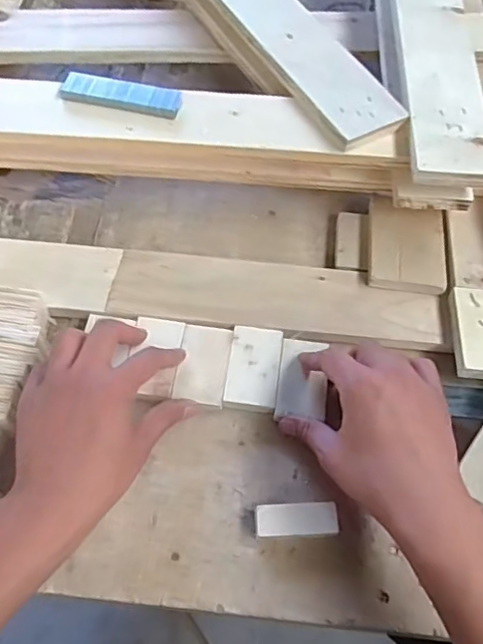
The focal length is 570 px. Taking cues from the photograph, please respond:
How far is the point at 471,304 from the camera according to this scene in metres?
0.501

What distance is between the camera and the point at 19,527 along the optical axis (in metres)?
0.343

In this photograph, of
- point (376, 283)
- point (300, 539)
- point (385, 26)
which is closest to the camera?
point (300, 539)

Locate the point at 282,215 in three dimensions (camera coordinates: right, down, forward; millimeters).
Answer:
(41, -106, 585)

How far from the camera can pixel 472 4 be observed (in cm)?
73.3

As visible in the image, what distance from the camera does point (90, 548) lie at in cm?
40.9

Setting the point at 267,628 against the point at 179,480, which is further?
the point at 267,628

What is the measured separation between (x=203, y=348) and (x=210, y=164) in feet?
0.592

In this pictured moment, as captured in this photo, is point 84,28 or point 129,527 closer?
point 129,527

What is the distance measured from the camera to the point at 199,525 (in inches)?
16.53

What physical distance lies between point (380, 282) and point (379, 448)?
20.5 centimetres

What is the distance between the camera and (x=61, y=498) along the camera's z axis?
35.7 centimetres

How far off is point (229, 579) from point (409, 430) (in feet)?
0.557

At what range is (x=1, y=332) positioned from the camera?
45.8 cm

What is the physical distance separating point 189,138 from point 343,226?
16.8cm

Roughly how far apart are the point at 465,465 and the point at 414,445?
0.106m

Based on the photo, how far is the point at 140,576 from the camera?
0.399 m

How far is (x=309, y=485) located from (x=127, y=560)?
147 mm

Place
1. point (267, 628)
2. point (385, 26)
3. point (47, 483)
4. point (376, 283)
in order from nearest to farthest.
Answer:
point (47, 483) → point (376, 283) → point (385, 26) → point (267, 628)

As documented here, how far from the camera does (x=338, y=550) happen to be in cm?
41.0

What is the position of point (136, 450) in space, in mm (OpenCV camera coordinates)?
(-74, 91, 399)

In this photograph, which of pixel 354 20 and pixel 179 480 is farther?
pixel 354 20

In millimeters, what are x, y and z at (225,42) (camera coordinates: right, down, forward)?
(-17, -298, 638)
